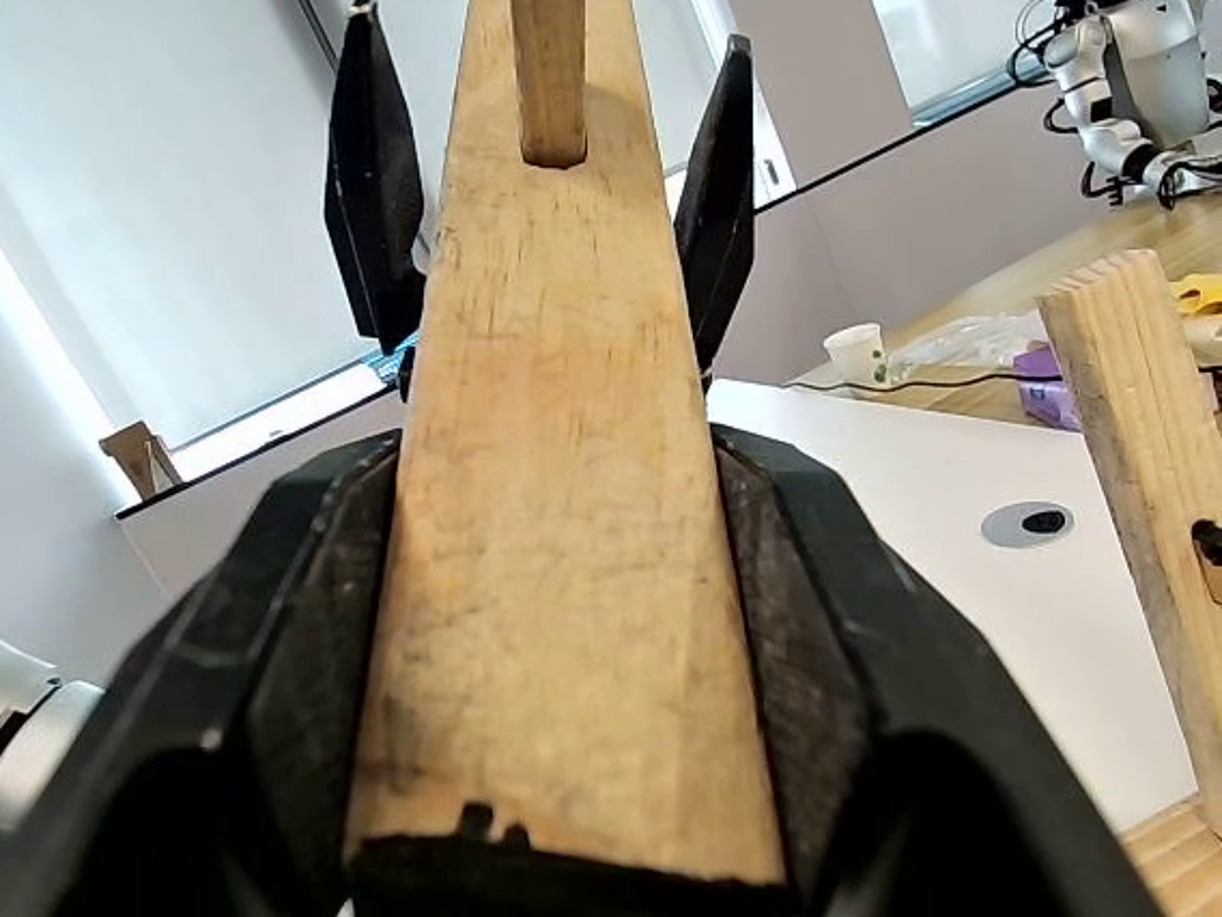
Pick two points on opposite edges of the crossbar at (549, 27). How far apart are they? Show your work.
Physical span ~ 1.2 cm
Endpoints: (512, 28), (583, 27)
Apparent span = sqrt((583 - 512)**2 + (28 - 27)**2) = 71 px
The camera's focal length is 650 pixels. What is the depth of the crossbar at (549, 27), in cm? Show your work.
Depth = focal length * physical span / apparent span = 650 * 1.2 / 71 = 11.0 cm
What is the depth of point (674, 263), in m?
0.107
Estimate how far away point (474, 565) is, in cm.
7.6
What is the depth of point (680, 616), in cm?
7.2
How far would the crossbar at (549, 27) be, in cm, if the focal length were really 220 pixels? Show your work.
Depth = focal length * physical span / apparent span = 220 * 1.2 / 71 = 3.7 cm
